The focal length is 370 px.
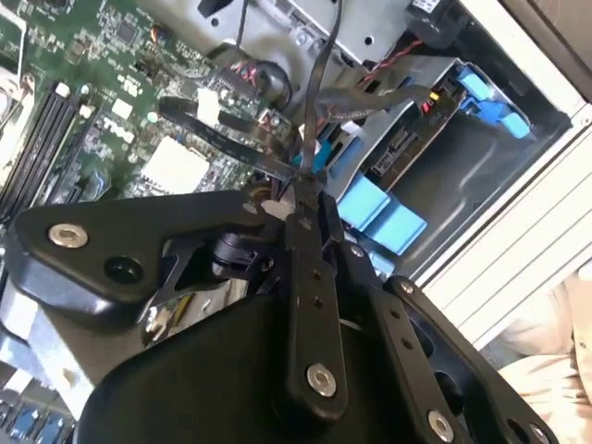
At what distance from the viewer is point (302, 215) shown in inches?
4.90

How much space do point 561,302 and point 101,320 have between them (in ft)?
2.756

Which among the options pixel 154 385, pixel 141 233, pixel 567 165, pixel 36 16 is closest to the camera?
pixel 154 385

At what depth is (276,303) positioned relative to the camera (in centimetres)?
8.7

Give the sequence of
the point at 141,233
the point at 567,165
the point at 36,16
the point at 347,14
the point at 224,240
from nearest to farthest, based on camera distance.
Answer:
the point at 141,233 < the point at 224,240 < the point at 347,14 < the point at 36,16 < the point at 567,165

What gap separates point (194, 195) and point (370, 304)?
0.181ft

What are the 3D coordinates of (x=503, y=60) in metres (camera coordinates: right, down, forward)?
(0.099, -0.077, 0.173)

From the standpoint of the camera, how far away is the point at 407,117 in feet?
0.634

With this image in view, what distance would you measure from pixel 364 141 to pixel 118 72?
20.6 cm

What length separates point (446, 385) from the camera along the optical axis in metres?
0.096

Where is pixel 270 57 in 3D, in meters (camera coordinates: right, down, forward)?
(-0.021, -0.136, 0.302)

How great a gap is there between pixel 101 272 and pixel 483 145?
240 millimetres

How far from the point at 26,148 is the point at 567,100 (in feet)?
1.215

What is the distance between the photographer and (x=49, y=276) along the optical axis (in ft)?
0.207

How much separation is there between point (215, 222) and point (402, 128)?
0.137m

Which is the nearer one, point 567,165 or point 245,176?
point 245,176

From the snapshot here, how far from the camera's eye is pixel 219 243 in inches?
4.08

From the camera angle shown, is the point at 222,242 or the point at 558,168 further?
the point at 558,168

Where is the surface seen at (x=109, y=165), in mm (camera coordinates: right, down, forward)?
(-162, -49, 316)

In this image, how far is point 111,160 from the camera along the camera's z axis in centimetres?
31.5

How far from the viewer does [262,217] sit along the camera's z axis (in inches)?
4.42

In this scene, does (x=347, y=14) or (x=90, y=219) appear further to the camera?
(x=347, y=14)

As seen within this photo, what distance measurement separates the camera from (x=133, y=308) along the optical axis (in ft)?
0.219
